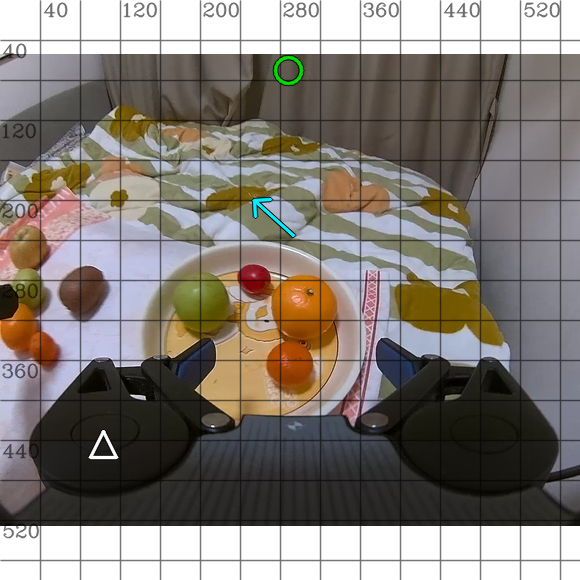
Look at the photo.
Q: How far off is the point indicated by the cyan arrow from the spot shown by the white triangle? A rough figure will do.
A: 69 centimeters
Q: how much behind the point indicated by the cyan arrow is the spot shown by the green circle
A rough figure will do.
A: 29 centimeters
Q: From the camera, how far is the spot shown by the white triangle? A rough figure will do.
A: 4 centimeters
